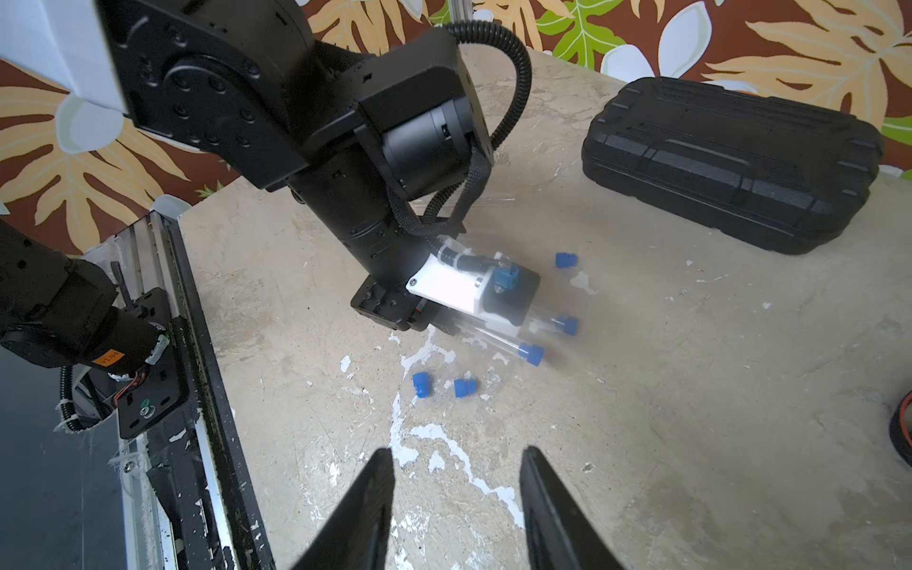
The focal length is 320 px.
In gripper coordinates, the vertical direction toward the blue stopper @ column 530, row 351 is down.
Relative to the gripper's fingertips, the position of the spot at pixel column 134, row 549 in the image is lower.
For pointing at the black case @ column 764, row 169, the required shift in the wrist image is up.
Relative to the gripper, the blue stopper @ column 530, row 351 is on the right.
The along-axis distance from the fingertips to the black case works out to 250 mm.
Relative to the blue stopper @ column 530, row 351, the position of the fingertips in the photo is lower.
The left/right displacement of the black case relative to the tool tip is 287 mm to the right.
